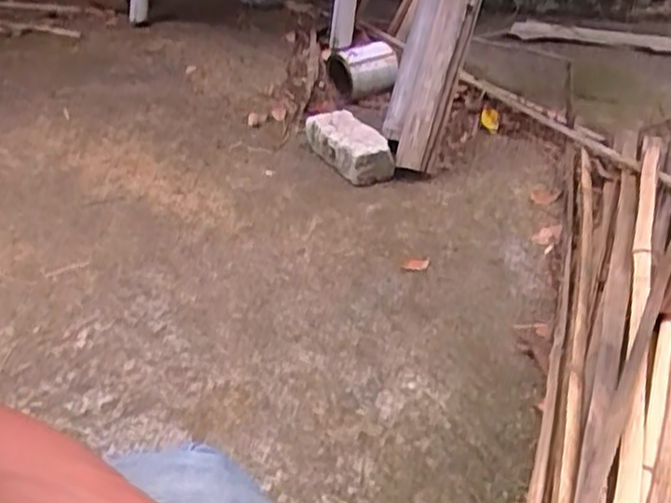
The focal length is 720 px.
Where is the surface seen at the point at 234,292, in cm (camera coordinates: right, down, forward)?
(-14.9, 6.1, 106.1)

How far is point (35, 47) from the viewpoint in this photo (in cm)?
189.0

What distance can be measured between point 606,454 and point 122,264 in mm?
760

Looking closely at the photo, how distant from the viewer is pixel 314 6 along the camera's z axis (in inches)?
73.83

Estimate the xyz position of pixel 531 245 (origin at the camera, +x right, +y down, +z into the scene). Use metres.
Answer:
(0.310, -0.010, 1.130)

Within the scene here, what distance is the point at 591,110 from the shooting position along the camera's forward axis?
1.527m

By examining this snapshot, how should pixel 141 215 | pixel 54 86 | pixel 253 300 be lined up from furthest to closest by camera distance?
pixel 54 86 → pixel 141 215 → pixel 253 300

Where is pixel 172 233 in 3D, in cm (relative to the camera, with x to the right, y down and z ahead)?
(-27.2, -3.0, 120.9)

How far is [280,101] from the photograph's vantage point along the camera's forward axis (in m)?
1.584

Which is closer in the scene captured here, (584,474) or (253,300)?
(584,474)

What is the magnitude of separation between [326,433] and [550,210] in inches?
23.85

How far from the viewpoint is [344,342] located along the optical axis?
98.2 cm

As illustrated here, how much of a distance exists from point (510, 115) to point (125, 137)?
2.574ft

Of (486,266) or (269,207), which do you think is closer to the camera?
(486,266)

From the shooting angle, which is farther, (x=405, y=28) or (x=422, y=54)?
(x=405, y=28)

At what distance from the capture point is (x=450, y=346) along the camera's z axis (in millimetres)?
966

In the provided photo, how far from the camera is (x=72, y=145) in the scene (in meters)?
1.450

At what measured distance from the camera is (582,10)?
189.9cm

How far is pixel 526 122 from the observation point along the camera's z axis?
1452 millimetres

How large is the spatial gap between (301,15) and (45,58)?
26.13 inches

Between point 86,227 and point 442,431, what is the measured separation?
70.0 centimetres

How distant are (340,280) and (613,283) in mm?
391

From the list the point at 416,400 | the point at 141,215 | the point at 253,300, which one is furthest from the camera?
the point at 141,215
